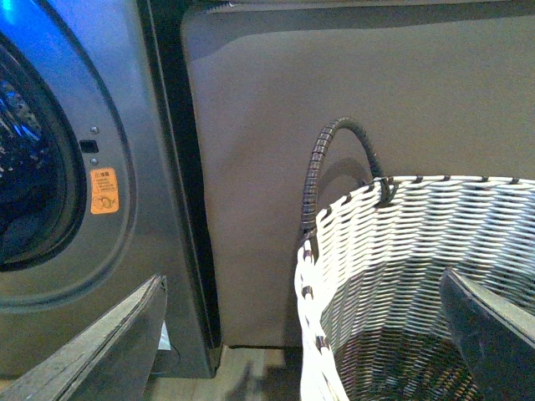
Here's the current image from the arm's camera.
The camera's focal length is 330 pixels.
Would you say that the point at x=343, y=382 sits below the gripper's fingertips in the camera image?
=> yes
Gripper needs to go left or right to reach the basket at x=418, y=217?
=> right
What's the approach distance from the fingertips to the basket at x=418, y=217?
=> approximately 0.255 metres
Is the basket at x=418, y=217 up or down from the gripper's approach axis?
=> down
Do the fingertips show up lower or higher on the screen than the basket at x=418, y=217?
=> lower
